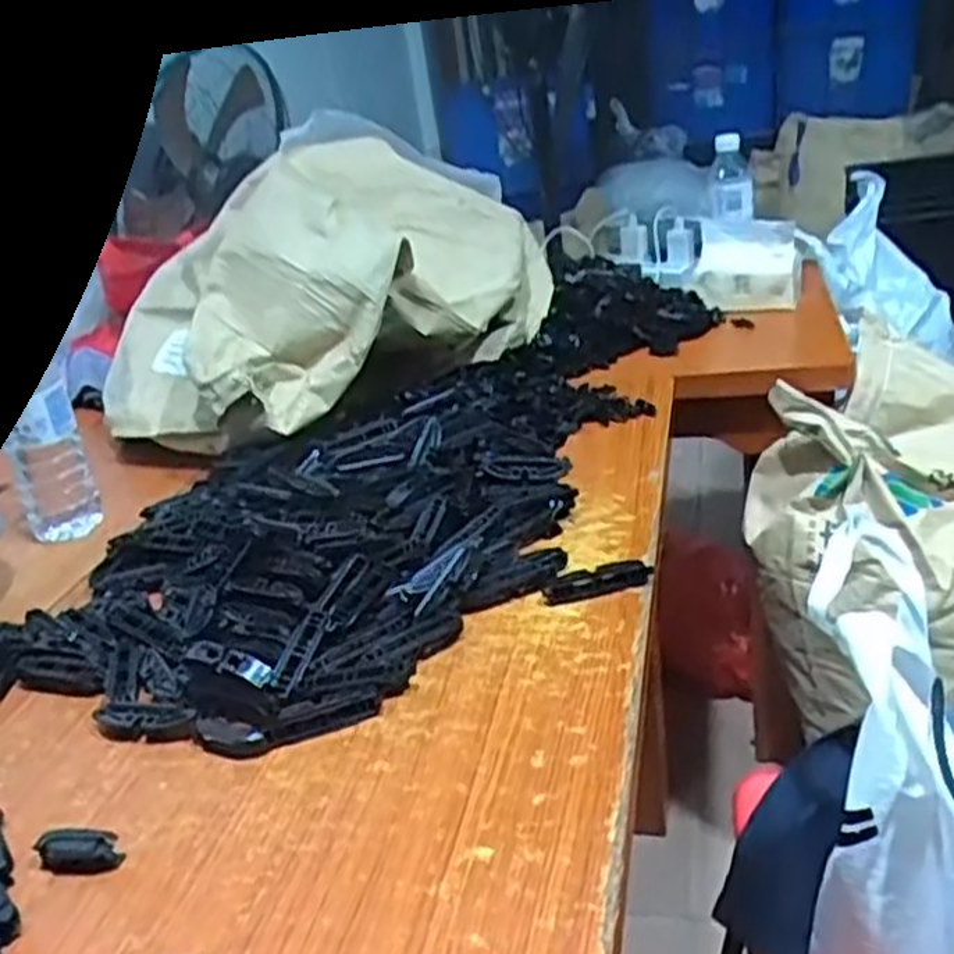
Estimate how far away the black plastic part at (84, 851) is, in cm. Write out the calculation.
Edges: (37, 854), (124, 854)
Actual size ~ 4.8 cm
Size in pixels = 124 - 37 = 87 px
Focal length ~ 960 px
Depth = focal length * actual size / size in pixels = 960 * 4.8 / 87 = 53.0 cm
